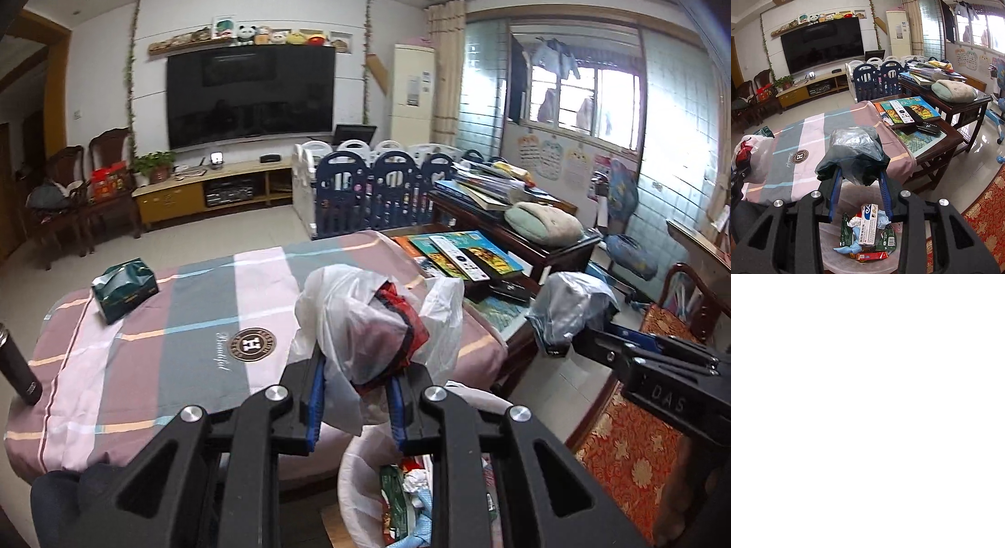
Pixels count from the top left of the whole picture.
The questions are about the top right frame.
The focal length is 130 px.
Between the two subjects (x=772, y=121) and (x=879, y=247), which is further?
(x=772, y=121)

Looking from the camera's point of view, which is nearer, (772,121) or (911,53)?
(772,121)

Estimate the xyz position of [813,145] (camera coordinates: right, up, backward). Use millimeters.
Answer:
(-237, -39, -530)

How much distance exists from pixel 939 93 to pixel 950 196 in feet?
2.164

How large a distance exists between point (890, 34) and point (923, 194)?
9.283 ft

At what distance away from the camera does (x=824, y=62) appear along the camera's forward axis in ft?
7.653

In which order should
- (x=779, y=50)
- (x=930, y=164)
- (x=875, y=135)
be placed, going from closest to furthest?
(x=875, y=135) < (x=930, y=164) < (x=779, y=50)

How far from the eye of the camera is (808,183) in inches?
14.89

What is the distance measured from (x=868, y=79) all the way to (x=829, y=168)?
1729 millimetres

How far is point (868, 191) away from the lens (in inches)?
14.36

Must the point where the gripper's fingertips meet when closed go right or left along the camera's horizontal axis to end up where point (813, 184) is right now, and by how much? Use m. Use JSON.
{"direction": "left", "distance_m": 0.169}

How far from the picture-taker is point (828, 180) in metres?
0.095

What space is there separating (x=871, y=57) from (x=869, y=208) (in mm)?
2863

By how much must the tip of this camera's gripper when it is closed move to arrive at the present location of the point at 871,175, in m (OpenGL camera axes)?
(0.009, -0.001, 0.009)

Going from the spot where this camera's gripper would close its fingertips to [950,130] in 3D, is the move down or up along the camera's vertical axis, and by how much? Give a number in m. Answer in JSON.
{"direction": "up", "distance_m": 0.068}

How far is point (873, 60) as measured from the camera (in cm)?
233.8

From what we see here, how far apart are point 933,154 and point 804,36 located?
2.944 metres

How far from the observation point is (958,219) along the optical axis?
0.051 m

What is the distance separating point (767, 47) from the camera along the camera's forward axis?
161.4cm

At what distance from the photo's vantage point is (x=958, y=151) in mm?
896

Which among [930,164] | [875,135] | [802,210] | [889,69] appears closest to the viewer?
[802,210]

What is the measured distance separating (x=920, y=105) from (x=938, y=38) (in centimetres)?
249.1

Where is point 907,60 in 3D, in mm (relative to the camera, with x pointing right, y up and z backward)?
(855, 1601, -2303)

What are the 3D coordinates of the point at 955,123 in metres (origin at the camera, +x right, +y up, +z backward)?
(0.518, 0.080, -0.637)

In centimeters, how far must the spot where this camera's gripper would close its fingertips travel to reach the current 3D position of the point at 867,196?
28.9

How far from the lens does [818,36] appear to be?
1.914m

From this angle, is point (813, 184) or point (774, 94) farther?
point (774, 94)
